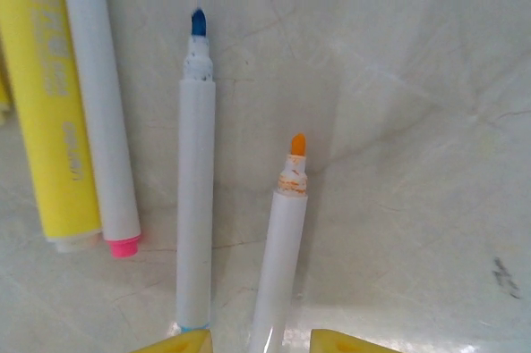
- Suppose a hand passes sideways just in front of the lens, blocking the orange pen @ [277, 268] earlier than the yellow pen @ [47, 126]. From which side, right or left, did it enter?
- Right.
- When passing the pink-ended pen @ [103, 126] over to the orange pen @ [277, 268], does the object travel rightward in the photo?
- Yes.
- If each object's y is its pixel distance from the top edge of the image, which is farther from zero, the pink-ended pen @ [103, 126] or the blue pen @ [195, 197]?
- The blue pen.
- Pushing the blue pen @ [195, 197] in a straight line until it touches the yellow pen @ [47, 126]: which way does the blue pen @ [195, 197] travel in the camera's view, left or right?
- Left.
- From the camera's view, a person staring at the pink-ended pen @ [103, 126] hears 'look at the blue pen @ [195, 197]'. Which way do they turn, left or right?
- Right.
